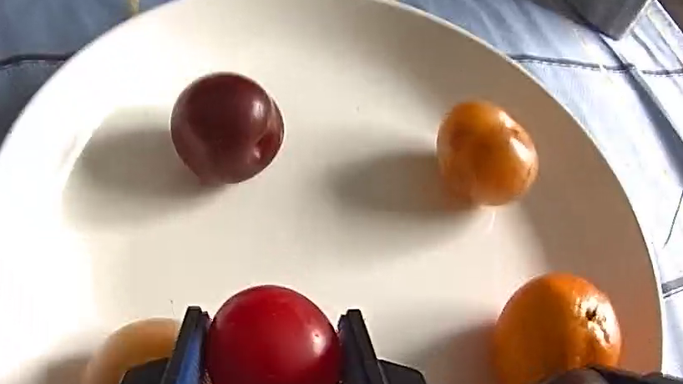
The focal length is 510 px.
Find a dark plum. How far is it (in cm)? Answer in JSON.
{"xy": [226, 125], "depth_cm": 16.9}
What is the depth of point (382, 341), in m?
0.170
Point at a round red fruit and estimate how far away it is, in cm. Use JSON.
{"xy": [271, 365], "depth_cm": 10.3}
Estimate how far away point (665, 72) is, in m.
0.330
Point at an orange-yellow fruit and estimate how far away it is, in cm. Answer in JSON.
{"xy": [487, 149], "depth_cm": 18.2}
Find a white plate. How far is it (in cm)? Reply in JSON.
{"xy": [446, 50], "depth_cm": 23.1}
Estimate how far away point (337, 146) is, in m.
0.213
